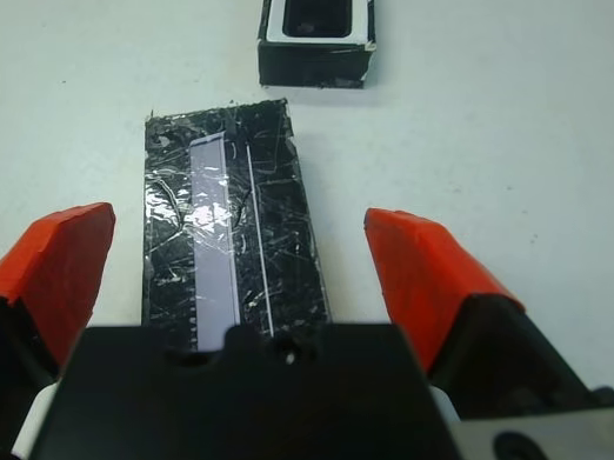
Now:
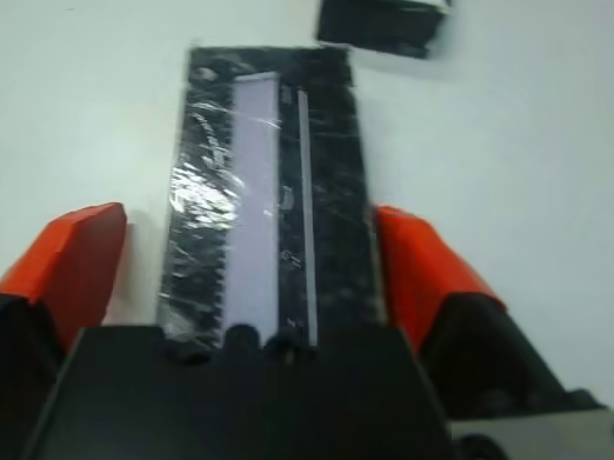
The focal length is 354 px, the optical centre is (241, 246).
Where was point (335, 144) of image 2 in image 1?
[280, 189]
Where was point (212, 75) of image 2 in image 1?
[169, 143]
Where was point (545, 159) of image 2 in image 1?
[476, 166]
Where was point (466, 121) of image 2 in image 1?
[402, 141]
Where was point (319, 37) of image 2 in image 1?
[261, 83]
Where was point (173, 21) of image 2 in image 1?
[134, 85]
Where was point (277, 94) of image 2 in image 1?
[226, 152]
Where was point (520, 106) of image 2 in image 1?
[451, 119]
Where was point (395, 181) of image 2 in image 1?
[342, 206]
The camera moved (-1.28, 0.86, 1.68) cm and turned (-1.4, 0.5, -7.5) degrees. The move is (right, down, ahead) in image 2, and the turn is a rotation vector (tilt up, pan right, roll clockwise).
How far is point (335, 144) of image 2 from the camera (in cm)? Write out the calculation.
Match in image 1: (280, 189)
Lens distortion: small
With the camera's turn undone = (280, 189) rotated by (1.4, -0.5, 7.5) degrees = (285, 186)
Parallax in x = 285 − 335 = -50 px
Pixels from centre = 285 − 241 = 44 px
Depth = (focal length × move right − pixels from centre × move ahead) / parallax = (354 × (-1.28) − 44 × 1.68) / (-50) = (-453.12 − 73.92) / (-50) = -527.04 / (-50) = 10.5 cm
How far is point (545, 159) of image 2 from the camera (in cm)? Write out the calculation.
Match in image 1: (476, 166)
Lens distortion: small
With the camera's turn undone = (476, 166) rotated by (1.4, -0.5, 7.5) degrees = (482, 189)
Parallax in x = 482 − 545 = -63 px
Pixels from centre = 482 − 241 = 241 px
Depth = (focal length × move right − pixels from centre × move ahead) / parallax = (354 × (-1.28) − 241 × 1.68) / (-63) = (-453.12 − 404.88) / (-63) = -858 / (-63) = 13.6 cm
